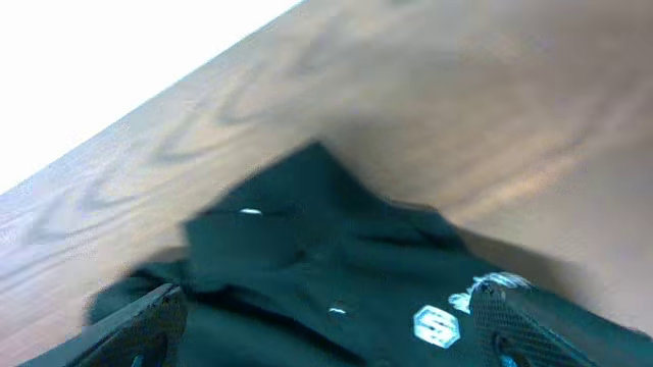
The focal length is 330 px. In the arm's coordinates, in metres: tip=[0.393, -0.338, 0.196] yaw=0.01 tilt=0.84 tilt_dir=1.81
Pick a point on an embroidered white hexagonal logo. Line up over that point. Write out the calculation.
Embroidered white hexagonal logo: pixel (436, 327)
Going straight down, the gripper lands at: (379, 305)
Gap right in the picture ≈ 0.037 m
Gap up in the picture ≈ -0.014 m
Picture right, in the arm's axes = (cos(yaw), sin(yaw)) = (cos(0.01), sin(0.01)) = (1.000, 0.010)
Picture up, in the arm's axes = (-sin(yaw), cos(yaw)) = (-0.010, 1.000)
Move = gap right · picture right + gap up · picture up = 0.037 · (1.000, 0.010) + (-0.014) · (-0.010, 1.000) = (0.037, -0.014) m
Target = tip + move = (0.393, -0.338) + (0.037, -0.014) = (0.430, -0.352) m
Distance to move = √(0.037² + (-0.014)²) = 0.040 m
Already lined up (within 0.02 m)? 0.040 ≥ 0.02, so no
